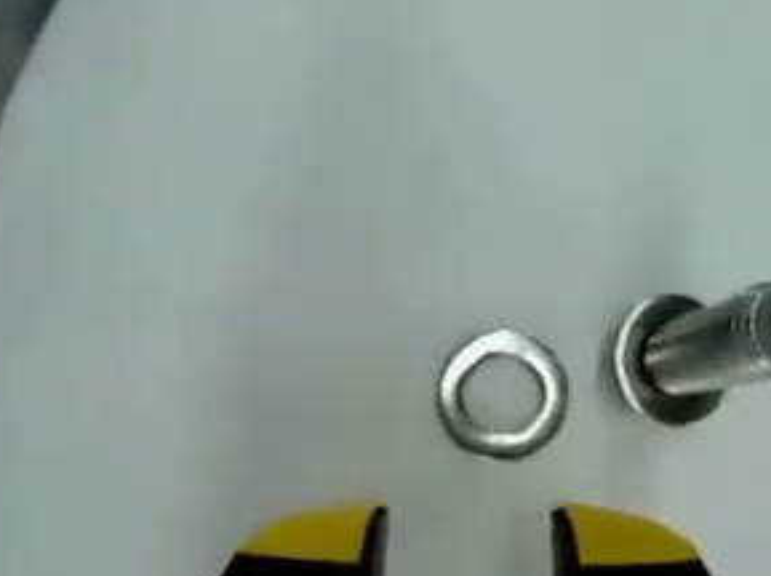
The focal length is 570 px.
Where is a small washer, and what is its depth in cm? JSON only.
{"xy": [502, 444], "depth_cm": 14.6}
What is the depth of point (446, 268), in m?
0.160
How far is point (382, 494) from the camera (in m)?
0.142
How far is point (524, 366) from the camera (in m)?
0.153
